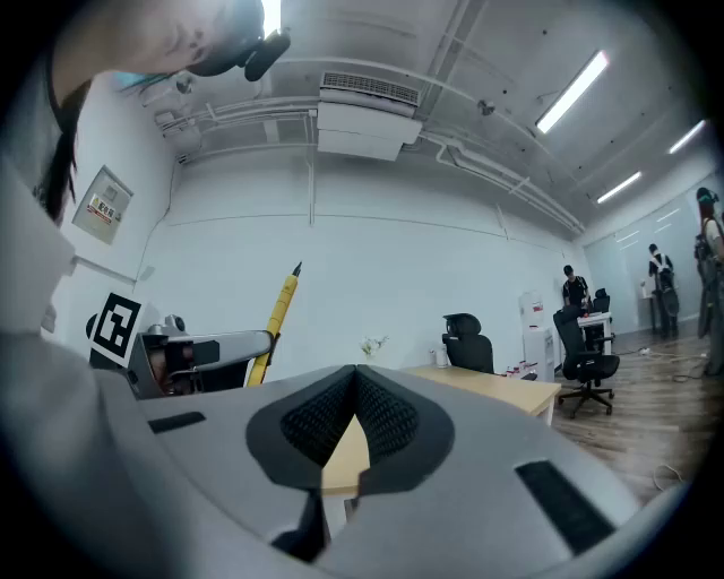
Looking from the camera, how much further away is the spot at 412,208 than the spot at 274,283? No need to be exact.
0.5 m
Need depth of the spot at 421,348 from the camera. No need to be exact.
1.3 m
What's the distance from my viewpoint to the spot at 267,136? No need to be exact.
1.5 m
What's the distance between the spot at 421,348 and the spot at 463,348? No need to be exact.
0.4 m
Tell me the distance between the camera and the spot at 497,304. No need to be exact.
1.6 m
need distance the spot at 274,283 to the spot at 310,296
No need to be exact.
0.3 m
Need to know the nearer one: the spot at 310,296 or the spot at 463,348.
the spot at 463,348
